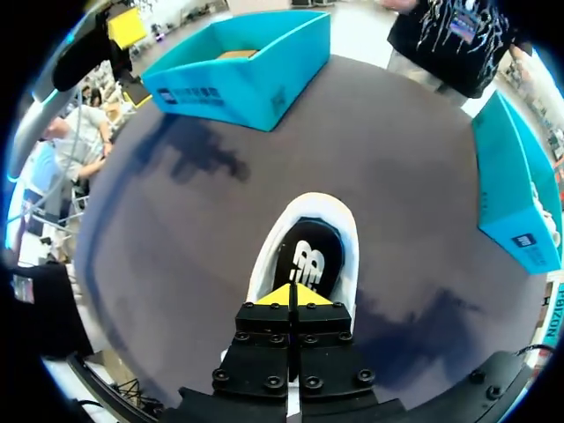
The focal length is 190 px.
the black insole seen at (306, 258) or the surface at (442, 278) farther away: The surface at (442, 278)
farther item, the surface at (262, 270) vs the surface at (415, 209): The surface at (415, 209)
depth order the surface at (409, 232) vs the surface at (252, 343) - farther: The surface at (409, 232)
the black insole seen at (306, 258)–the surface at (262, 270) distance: 4 centimetres
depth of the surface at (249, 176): 27 centimetres
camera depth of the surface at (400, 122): 27 centimetres
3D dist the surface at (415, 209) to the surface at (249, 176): 25 centimetres
